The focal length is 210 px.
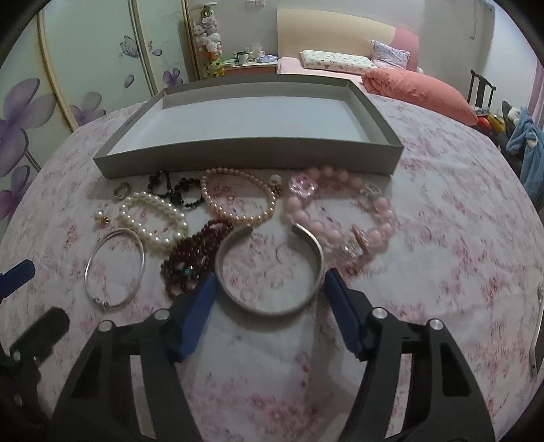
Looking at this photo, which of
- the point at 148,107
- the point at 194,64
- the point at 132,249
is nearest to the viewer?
the point at 132,249

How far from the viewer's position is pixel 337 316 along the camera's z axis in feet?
0.306

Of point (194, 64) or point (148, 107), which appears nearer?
point (148, 107)

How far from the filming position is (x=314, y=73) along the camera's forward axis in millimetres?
1272

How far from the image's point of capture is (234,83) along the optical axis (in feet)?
0.951

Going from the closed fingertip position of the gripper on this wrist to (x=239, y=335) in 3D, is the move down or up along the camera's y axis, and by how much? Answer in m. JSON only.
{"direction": "down", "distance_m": 0.029}

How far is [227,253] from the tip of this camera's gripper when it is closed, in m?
0.035

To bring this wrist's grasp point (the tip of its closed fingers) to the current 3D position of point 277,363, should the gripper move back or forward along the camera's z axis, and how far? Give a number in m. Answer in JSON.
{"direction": "back", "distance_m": 0.032}

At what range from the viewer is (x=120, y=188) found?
0.186 metres

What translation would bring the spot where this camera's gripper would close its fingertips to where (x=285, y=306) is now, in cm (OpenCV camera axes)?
(0.7, 1.4, -1.2)

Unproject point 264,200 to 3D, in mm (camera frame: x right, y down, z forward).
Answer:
(-5, -17, 165)

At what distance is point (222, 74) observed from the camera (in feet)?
5.319

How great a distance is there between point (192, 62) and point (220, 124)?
218.7 centimetres

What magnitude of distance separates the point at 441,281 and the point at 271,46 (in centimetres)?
228.3

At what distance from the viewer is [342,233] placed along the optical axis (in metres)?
0.144

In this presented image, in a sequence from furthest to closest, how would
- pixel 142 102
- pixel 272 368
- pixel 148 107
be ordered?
pixel 142 102
pixel 148 107
pixel 272 368

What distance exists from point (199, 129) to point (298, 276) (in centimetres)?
22.0

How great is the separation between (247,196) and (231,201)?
0.53 inches

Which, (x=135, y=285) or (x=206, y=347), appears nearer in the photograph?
(x=206, y=347)

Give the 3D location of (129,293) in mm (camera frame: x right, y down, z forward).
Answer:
(-103, 53, 121)

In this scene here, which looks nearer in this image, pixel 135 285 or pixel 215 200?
pixel 135 285

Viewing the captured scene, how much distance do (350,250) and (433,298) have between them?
0.076m

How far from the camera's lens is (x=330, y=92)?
0.933 ft

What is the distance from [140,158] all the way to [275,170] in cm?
13.9

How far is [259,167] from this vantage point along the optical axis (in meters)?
0.186

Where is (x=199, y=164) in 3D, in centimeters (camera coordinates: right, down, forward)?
(-6.8, -5.4, 18.4)

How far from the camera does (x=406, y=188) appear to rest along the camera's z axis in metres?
0.170
